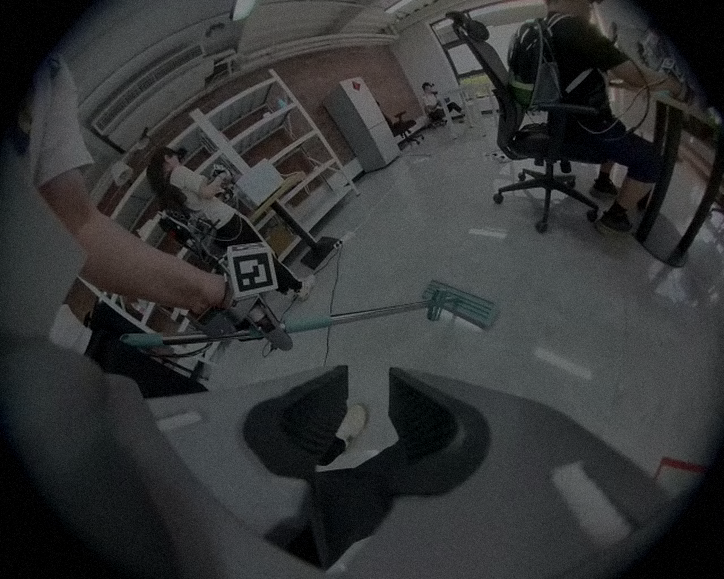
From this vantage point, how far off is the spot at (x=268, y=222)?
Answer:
The spot at (x=268, y=222) sits about 1.51m away.
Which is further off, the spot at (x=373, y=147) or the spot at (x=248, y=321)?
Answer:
The spot at (x=373, y=147) is deeper.
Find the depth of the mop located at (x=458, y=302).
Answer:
0.68m or so.
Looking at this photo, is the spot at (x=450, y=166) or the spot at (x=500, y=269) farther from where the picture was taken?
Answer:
That's the spot at (x=450, y=166).
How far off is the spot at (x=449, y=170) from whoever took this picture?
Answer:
1.36m, roughly.
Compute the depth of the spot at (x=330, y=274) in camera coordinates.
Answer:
Depth: 1.27m.
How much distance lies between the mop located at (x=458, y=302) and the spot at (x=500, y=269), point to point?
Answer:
Close to 0.27m.
